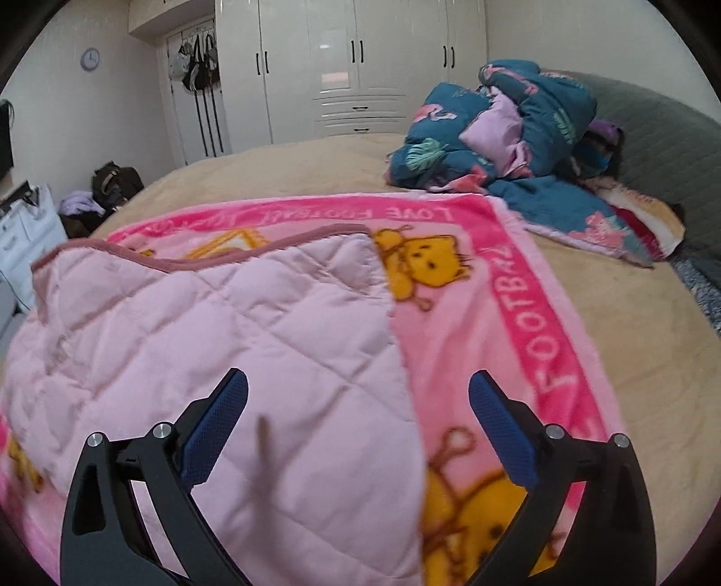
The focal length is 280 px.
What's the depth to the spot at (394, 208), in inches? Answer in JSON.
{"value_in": 21.5}
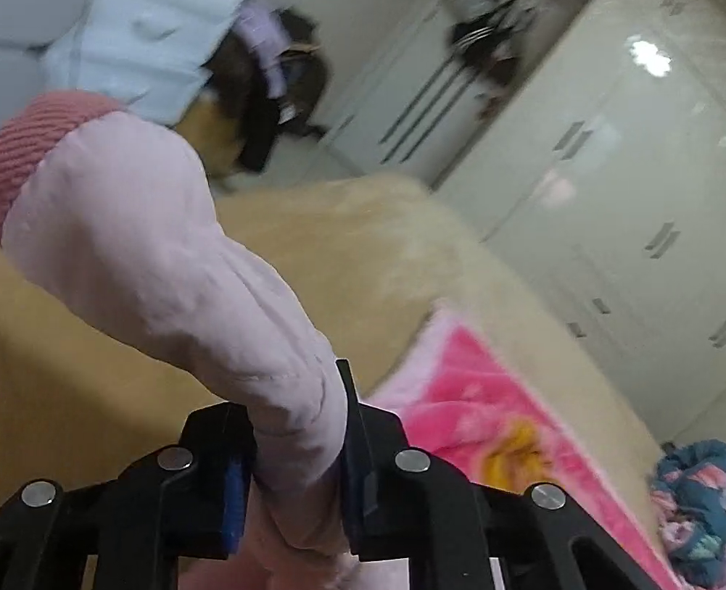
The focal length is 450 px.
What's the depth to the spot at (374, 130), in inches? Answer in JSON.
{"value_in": 124.9}
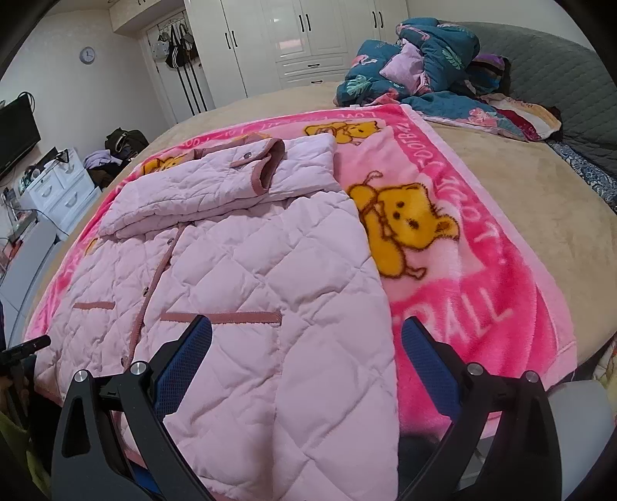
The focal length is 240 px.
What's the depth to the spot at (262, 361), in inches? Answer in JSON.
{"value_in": 6.9}
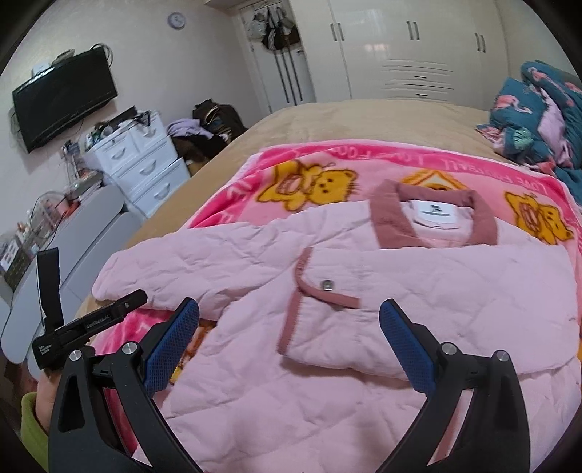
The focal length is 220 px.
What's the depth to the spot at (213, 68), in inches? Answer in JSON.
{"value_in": 77.7}
